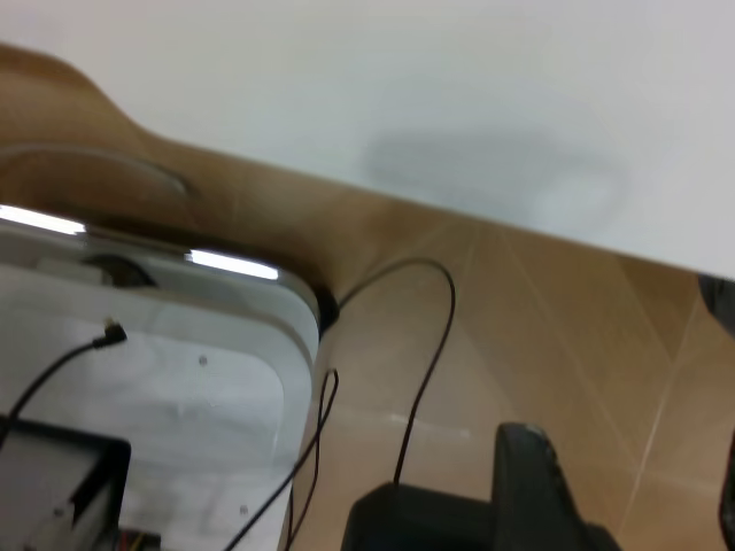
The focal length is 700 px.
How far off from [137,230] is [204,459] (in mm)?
608

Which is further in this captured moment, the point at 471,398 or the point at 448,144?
the point at 471,398

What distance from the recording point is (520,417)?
134.4cm

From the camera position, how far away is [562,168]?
370mm

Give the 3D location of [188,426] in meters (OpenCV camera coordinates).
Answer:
(-0.181, 0.153, 0.737)

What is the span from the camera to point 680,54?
35.8 cm

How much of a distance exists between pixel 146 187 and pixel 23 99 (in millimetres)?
239

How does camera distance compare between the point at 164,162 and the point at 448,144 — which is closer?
the point at 448,144

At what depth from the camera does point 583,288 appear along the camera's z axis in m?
1.290

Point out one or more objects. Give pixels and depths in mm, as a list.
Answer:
- brown floor (551, 323): 1303 mm
- white casing (173, 380): 724 mm

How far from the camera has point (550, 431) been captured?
135.0 cm

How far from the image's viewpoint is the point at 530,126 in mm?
364

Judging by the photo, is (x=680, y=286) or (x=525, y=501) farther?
(x=680, y=286)

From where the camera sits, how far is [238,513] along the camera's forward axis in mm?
769

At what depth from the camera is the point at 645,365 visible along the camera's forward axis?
4.353 ft

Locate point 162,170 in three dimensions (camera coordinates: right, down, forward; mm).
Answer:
(-343, -192, 1212)

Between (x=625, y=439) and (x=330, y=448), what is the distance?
22.44 inches

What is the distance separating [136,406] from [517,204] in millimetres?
502
